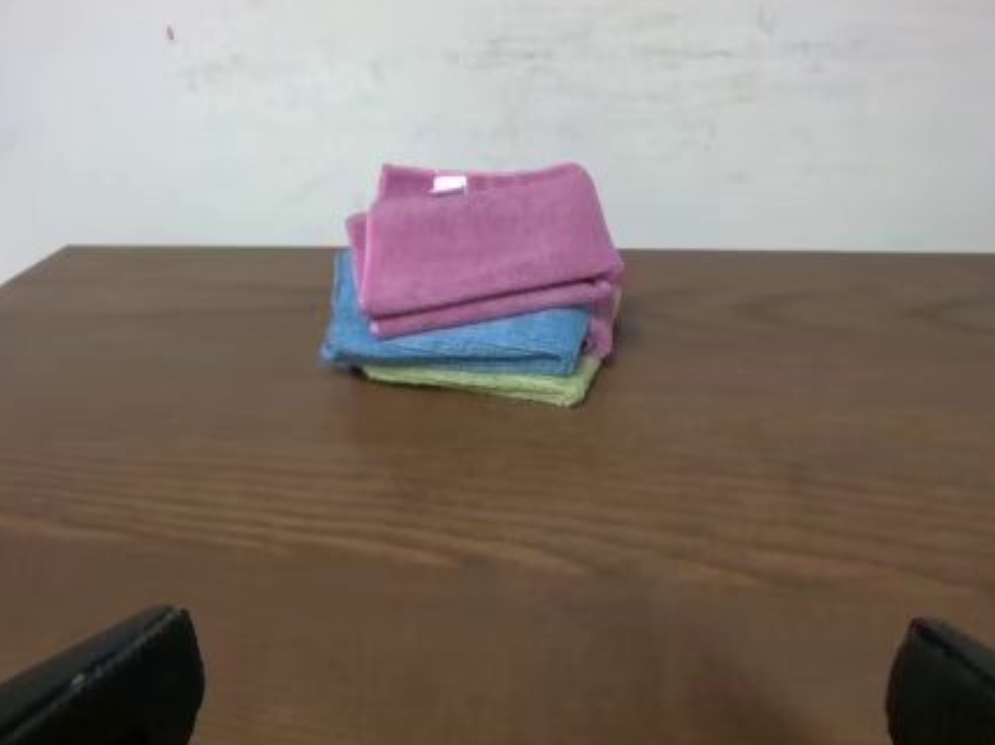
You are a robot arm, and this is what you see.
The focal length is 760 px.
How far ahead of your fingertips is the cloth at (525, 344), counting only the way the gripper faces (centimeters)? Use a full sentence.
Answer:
The forward distance from the fingertips along the gripper's pointing direction to the cloth at (525, 344) is 30.7cm.
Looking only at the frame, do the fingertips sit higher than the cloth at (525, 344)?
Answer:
No.
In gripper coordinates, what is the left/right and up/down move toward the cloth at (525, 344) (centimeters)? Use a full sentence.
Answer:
To center the cloth at (525, 344) on the tool axis, the gripper moves 0.7cm to the left and 8.8cm down.
